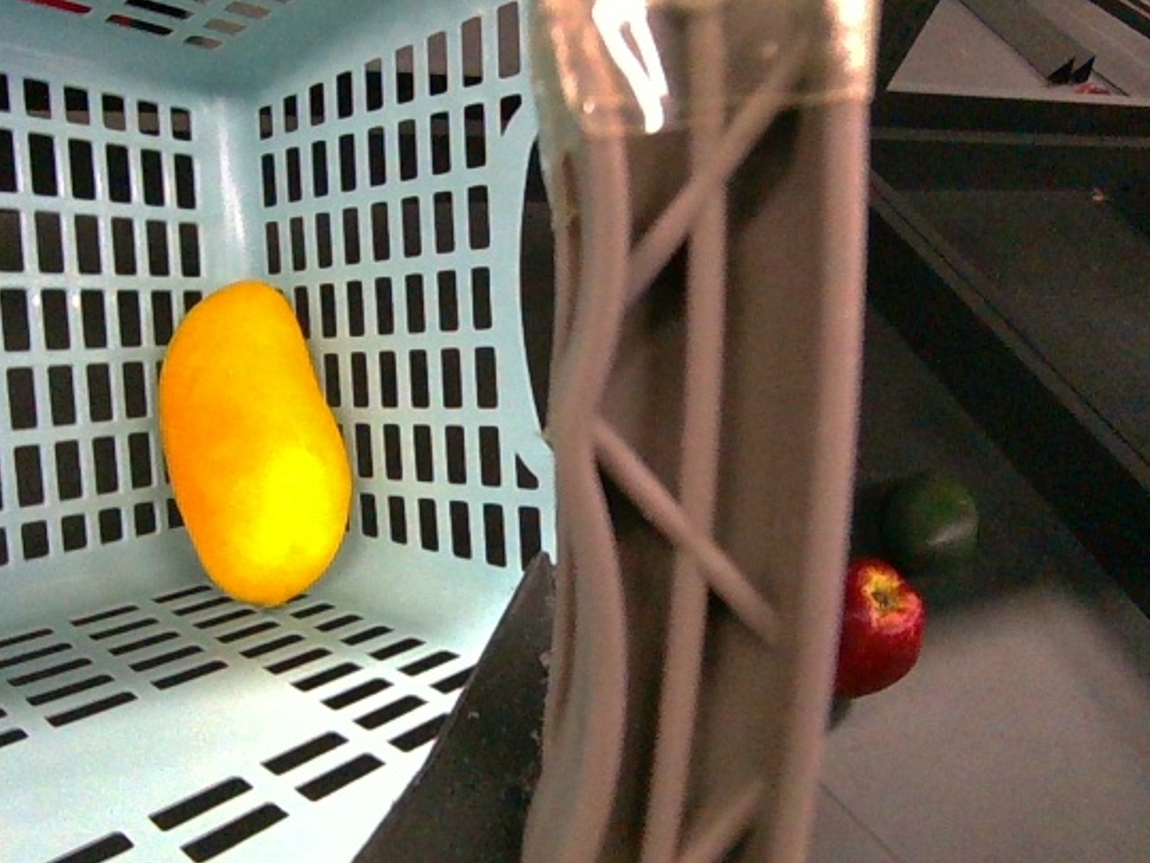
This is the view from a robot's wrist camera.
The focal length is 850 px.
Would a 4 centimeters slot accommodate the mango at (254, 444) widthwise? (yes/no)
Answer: no
